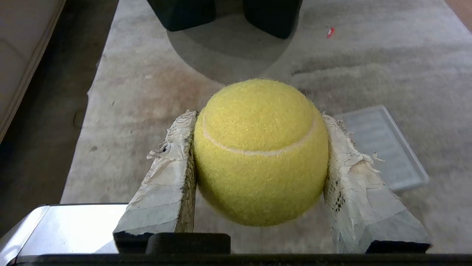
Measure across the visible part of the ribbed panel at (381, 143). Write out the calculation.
True size ≈ 27.6 cm
Opposite edges: (358, 110), (413, 188)
Size in pixels = √((413 - 358)² + (188 - 110)²) = 95 px
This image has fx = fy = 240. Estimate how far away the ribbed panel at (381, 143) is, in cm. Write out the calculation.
Depth = focal length · true size / size in pixels = 240 · 27.6 / 95 = 69.7 cm
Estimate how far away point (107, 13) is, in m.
1.18
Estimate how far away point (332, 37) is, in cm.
95.4
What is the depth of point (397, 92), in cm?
80.4
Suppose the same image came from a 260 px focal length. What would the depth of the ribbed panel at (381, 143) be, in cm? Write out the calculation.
Depth = focal length · true size / size in pixels = 260 · 27.6 / 95 = 75.5 cm
